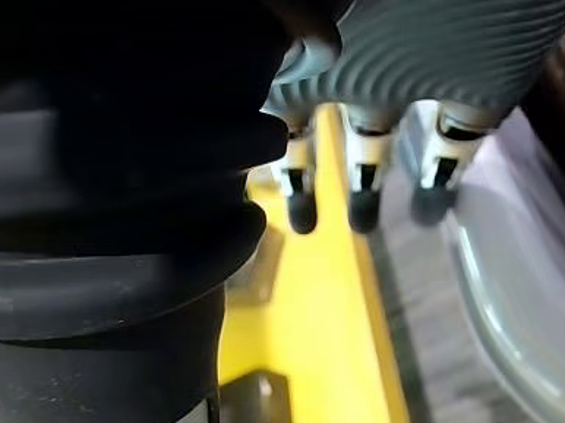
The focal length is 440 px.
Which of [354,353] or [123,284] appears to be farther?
[354,353]

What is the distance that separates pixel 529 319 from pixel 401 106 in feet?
0.217

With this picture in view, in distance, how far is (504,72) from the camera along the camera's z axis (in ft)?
0.297

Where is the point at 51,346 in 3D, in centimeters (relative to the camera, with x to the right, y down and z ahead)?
(-2.6, 1.5, 5.0)

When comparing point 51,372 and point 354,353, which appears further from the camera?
point 354,353

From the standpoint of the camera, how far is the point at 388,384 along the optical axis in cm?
44.4

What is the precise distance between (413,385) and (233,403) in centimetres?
25.2

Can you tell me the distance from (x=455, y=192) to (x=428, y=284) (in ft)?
1.666

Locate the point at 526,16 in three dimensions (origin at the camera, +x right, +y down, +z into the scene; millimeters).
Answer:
(40, -32, 76)

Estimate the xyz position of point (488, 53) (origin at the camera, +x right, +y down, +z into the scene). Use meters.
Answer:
(0.038, -0.029, 0.084)

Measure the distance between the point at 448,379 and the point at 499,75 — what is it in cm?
52.4

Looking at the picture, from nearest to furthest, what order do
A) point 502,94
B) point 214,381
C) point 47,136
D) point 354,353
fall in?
point 47,136 → point 214,381 → point 502,94 → point 354,353

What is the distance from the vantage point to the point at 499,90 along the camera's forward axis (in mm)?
96

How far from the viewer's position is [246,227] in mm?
62

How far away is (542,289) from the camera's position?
11.7cm

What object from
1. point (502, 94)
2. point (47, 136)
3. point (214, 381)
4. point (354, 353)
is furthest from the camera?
point (354, 353)

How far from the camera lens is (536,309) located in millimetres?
114

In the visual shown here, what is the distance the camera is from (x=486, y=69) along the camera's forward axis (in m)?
0.089

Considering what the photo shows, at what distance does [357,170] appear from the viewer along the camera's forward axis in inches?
5.69

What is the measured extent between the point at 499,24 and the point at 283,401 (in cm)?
44.1

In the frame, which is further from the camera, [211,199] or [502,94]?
[502,94]

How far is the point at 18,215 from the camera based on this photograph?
46 millimetres
